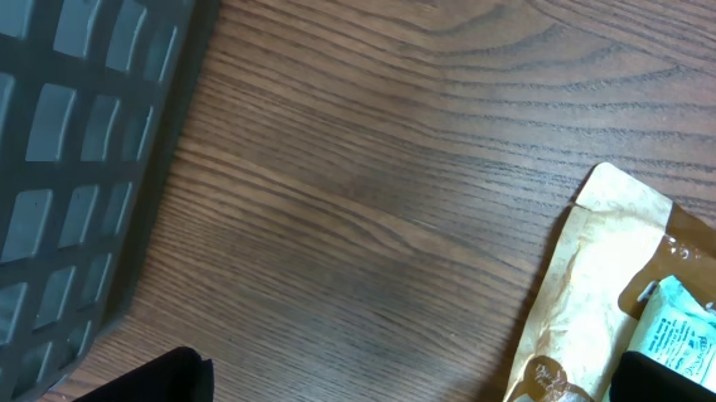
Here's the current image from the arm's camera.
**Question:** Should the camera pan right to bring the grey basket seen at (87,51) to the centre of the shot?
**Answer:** no

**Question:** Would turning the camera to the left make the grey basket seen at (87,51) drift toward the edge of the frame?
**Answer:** no

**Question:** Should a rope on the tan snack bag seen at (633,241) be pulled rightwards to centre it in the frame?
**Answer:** no

